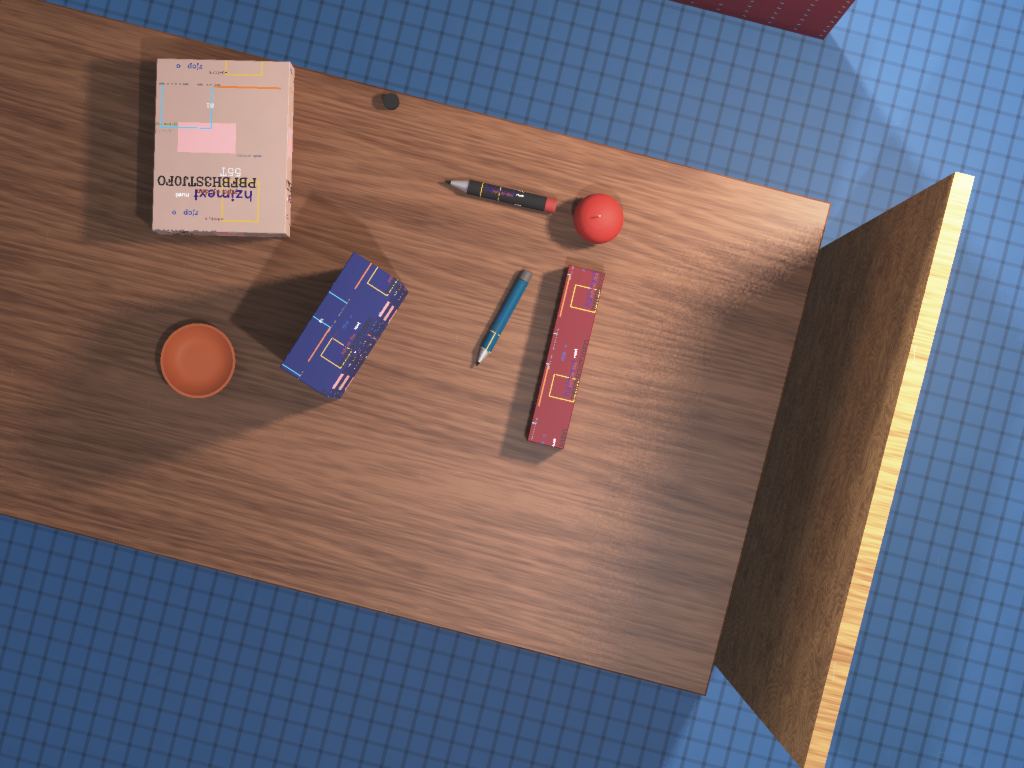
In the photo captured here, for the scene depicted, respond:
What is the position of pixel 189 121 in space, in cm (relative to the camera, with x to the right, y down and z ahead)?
(-37.9, -30.8, 273.0)

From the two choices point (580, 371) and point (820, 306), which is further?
point (820, 306)

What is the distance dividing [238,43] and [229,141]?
87.4 centimetres

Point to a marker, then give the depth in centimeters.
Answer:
(506, 195), 276.9 centimeters

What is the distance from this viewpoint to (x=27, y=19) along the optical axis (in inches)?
109.86

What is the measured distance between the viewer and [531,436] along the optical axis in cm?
274.4

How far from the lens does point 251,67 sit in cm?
273.1

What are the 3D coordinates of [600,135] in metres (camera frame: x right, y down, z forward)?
(0.136, -0.381, 3.563)

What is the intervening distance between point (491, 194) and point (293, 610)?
3.336ft

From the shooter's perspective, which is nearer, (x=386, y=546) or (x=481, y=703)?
(x=386, y=546)

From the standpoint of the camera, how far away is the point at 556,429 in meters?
2.744

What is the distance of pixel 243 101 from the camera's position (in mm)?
2730

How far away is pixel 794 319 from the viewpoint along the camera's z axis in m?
2.784

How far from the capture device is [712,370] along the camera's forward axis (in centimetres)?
278.3

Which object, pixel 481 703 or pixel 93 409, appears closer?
pixel 93 409

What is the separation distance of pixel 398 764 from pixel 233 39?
3.736 feet

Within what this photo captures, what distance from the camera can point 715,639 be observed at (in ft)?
9.113

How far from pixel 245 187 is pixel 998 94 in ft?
4.481
